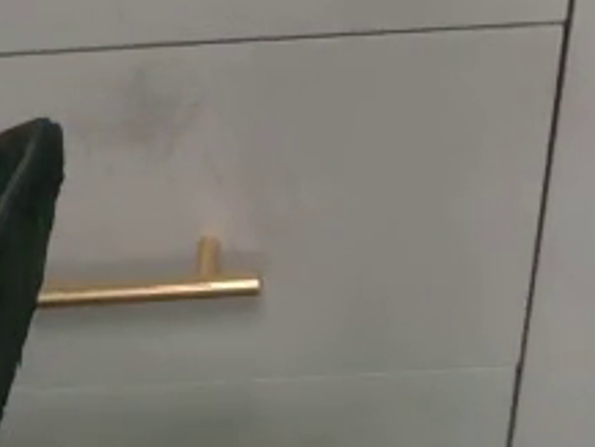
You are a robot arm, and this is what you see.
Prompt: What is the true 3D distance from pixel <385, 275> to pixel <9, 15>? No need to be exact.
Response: about 21 cm

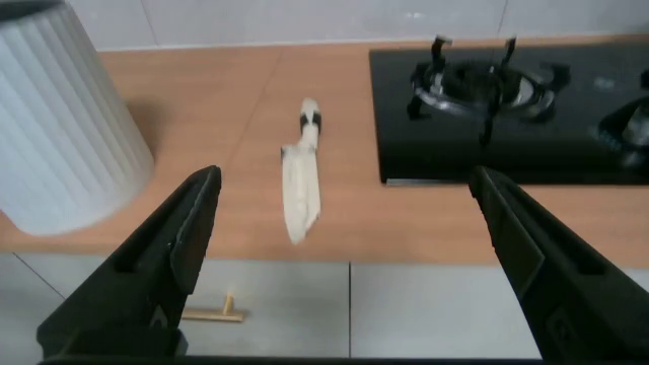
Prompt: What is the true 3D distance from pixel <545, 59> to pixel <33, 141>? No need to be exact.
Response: about 73 cm

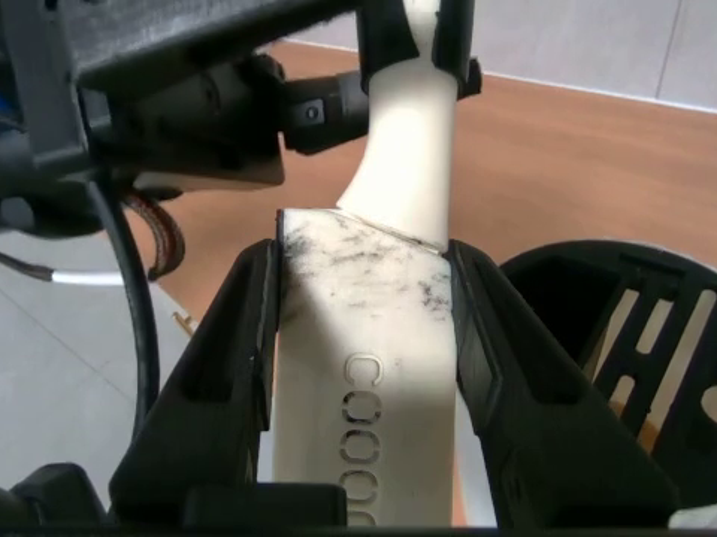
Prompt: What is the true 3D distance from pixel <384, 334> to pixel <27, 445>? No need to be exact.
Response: about 142 cm

